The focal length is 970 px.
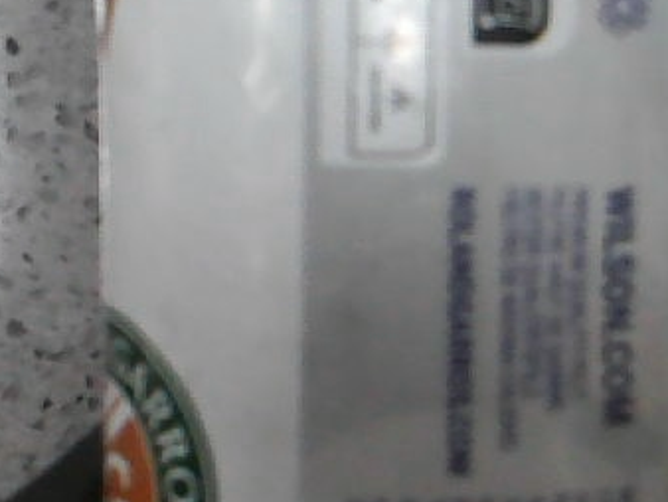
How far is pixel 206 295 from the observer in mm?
72

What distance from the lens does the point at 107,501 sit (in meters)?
0.081

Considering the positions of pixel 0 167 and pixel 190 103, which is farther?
pixel 0 167

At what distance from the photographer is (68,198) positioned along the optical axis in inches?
5.56

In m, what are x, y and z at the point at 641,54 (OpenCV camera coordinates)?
(0.024, -0.015, 0.073)

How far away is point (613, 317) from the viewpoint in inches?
2.88

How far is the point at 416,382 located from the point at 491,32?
1.02 inches

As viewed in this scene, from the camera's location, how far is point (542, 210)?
0.233 ft

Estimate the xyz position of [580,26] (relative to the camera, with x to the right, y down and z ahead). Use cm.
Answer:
(1.9, -1.7, 7.1)

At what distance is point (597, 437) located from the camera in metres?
0.073

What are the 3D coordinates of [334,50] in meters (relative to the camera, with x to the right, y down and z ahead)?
(0.000, -0.014, 0.067)

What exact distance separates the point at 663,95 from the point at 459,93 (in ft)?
0.057

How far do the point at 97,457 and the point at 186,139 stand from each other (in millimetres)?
40

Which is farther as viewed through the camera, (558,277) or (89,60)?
(89,60)

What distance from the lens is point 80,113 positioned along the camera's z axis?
0.462 ft

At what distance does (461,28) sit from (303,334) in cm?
2.5

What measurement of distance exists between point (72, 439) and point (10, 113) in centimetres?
4.7

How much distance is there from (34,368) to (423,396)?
0.088m

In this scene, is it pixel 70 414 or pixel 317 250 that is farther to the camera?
pixel 70 414

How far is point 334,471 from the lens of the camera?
0.234 feet

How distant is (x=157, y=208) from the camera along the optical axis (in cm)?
7.1
